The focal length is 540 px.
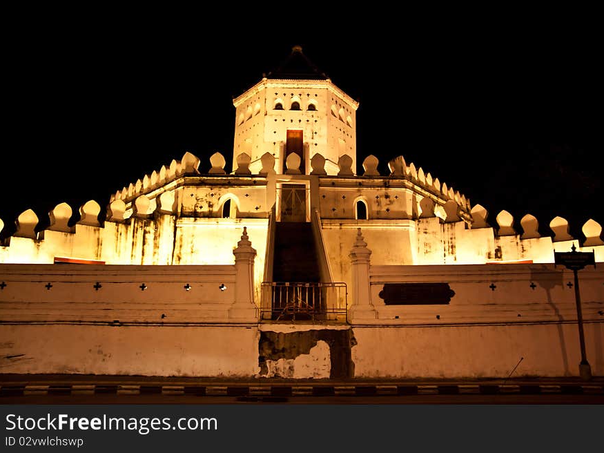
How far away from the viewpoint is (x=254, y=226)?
60.8 feet

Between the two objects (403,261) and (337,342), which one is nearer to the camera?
(337,342)

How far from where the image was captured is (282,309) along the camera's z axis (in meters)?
11.5

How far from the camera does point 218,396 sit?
8.79 meters

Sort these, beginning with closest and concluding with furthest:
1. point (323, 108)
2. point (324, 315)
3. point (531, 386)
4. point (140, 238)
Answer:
point (531, 386) → point (324, 315) → point (140, 238) → point (323, 108)

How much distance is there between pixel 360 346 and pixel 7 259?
1018 centimetres

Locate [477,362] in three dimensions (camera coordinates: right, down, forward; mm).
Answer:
(3467, 2696, 10705)

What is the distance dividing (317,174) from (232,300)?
9.58 m

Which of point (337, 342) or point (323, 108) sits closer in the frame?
point (337, 342)

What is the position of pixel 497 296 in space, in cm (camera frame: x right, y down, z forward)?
(403, 144, 1117)

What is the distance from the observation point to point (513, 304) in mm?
11112

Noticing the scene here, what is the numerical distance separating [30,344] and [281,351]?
5059 millimetres

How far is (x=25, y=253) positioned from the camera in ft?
49.6

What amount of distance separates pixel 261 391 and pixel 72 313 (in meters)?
4.48

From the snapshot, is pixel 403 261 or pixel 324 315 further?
pixel 403 261

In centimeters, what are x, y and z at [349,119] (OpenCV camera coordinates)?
(218, -488, 2474)

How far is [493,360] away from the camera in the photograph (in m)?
10.7

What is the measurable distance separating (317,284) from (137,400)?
470 centimetres

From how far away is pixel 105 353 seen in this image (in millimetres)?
10771

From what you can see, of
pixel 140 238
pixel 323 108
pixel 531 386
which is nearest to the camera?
pixel 531 386

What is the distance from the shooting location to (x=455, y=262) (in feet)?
58.7

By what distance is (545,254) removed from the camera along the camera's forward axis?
647 inches

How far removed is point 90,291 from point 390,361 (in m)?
6.30
